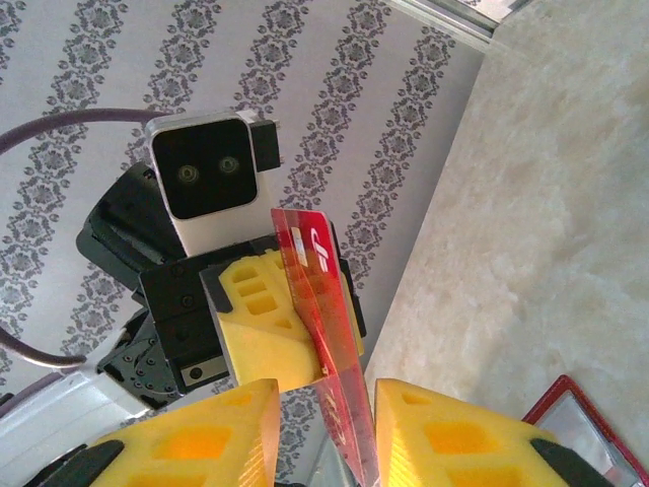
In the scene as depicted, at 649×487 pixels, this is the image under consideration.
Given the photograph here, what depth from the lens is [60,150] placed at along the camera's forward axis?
650 millimetres

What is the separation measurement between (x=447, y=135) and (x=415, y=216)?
6.46 inches

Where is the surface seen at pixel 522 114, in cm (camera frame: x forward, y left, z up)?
(49.8, -24.9, 16.8)

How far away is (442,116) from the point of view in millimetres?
745

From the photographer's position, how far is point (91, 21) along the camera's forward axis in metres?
0.639

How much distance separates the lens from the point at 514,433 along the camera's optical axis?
65mm

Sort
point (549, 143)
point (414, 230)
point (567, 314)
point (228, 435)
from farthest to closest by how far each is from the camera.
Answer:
point (414, 230) > point (549, 143) > point (567, 314) > point (228, 435)

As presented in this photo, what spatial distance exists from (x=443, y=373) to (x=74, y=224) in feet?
2.050

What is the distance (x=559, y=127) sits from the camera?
42.0 centimetres

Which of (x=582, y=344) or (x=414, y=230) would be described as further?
(x=414, y=230)

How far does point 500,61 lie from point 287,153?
372 mm

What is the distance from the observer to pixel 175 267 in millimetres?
182

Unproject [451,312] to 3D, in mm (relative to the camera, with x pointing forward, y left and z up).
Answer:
(500, -159, -82)

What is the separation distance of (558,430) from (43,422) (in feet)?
1.307

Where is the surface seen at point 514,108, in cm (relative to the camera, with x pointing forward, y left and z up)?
(52.2, -25.0, 18.4)

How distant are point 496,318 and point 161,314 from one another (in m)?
0.346

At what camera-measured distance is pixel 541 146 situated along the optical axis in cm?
43.9

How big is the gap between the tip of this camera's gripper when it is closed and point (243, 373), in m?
0.048

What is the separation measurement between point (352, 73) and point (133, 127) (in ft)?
1.276

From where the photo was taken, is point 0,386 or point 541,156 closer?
point 541,156

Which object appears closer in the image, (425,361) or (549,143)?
(549,143)

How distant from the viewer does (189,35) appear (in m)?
0.664

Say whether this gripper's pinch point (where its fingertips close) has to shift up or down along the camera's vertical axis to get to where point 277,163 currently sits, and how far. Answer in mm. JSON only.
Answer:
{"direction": "up", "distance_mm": 76}

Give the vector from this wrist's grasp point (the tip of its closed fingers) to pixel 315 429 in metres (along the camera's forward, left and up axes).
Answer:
(0.680, 0.018, -0.318)

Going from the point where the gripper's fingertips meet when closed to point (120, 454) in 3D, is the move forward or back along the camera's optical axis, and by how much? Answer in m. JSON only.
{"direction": "back", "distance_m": 0.033}

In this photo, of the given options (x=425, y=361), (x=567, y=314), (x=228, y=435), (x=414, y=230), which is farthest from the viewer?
(x=414, y=230)

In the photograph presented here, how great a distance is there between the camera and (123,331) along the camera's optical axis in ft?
1.039
